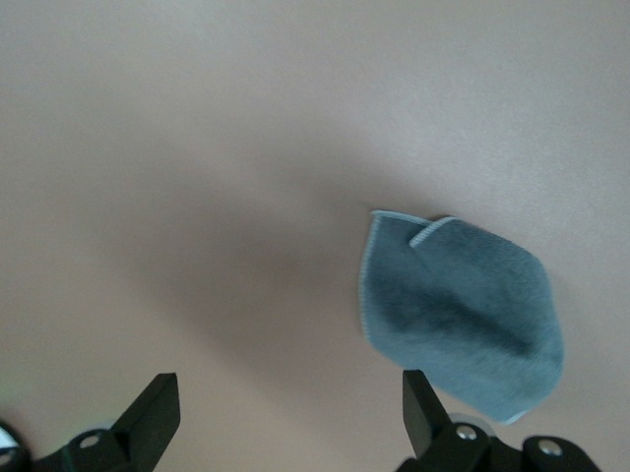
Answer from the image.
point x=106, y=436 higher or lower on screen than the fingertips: Lower.
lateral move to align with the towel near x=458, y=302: 0.13 m to the right.
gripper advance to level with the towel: 0.15 m.
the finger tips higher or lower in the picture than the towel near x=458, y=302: Lower.
